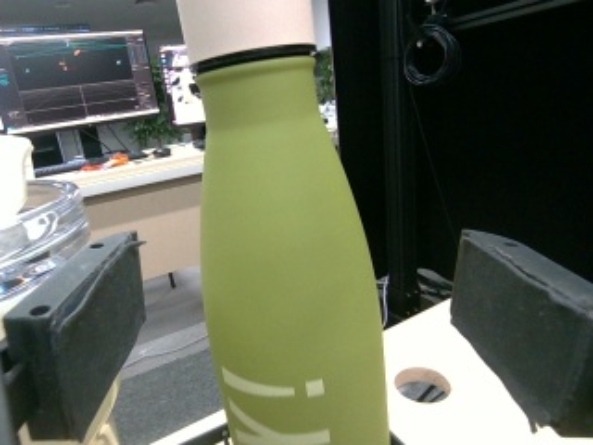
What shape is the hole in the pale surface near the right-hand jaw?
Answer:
Round
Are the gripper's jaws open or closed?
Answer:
Open
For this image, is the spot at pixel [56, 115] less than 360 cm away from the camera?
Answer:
yep
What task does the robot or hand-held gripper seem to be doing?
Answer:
It seems to be lining up its open jaws around a green bottle to grasp it.
